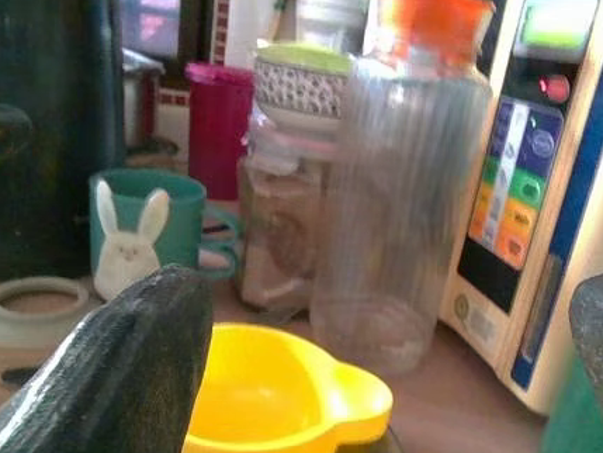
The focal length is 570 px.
Distance from the surface at (501, 393) to the surface at (343, 253)? In meters, please. Reply in plain English.
The distance is about 0.152 meters.
Give me the range from the camera to the surface at (366, 241). In meters, please. Reply in plain English.
Roughly 0.366 meters.
is the surface at (156, 283) closer than 0.04 meters to the camera
Nope
Range to the surface at (501, 393)? In meters, please. Reply in plain English.
Looks like 0.387 meters.
Quick one: the surface at (435, 9) or the surface at (343, 253), which is farther out from the camera? Reply in plain English.
The surface at (343, 253), I'd say.
If I'm looking through this camera, how far away is the surface at (191, 283)? In meters, please. Reply in plain English.
0.095 meters, roughly.
